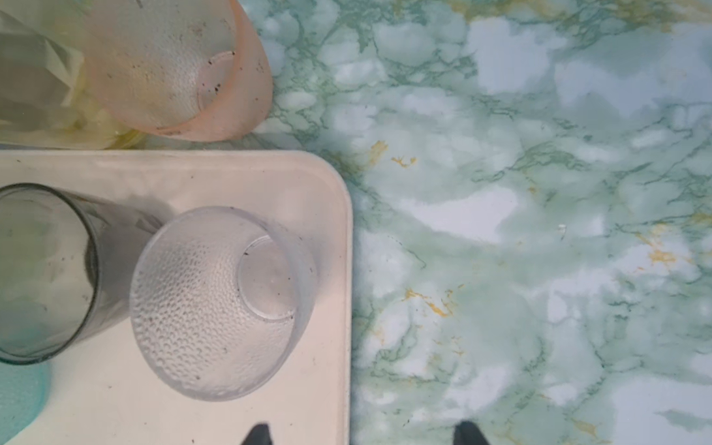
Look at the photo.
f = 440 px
If you stretched a string from the surface at x=85, y=87 straight to the surface at x=319, y=220, how long would it be in m? 0.131 m.
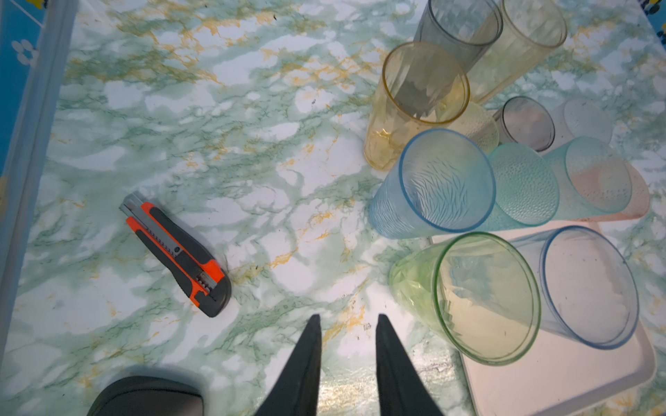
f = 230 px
If you stretched a string from the surface at x=175, y=83 straight to the surface at x=619, y=335, how long would it be in m? 0.523 m.
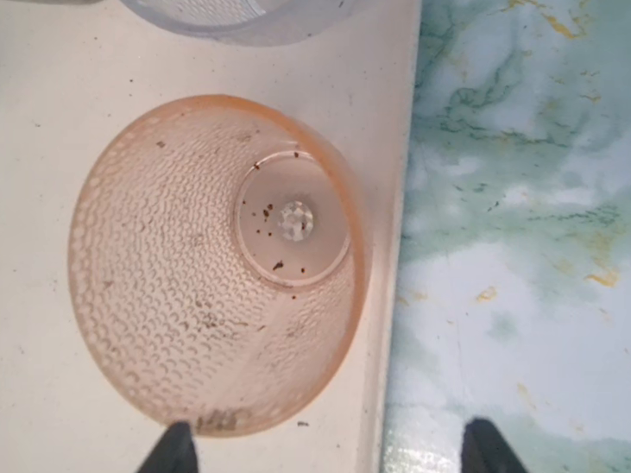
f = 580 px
If you stretched a string from the surface at x=469, y=59 straight to the surface at x=280, y=182, how long would it be in m? 0.078 m.
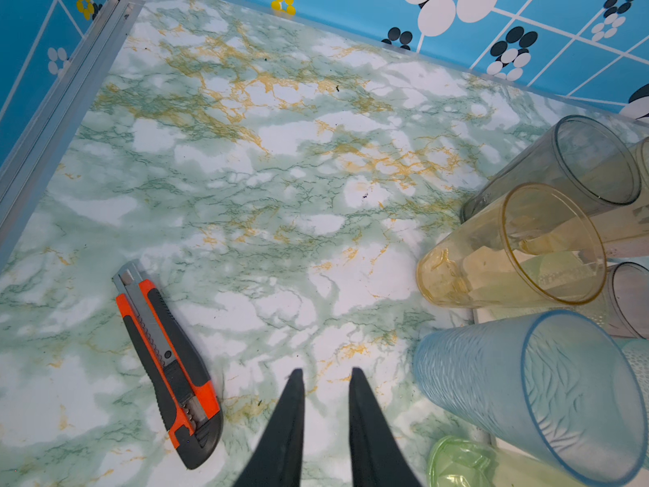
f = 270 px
If you stretched a string from the surface at x=496, y=428 straight to the surface at x=219, y=72, how long would it be in m? 0.431 m.
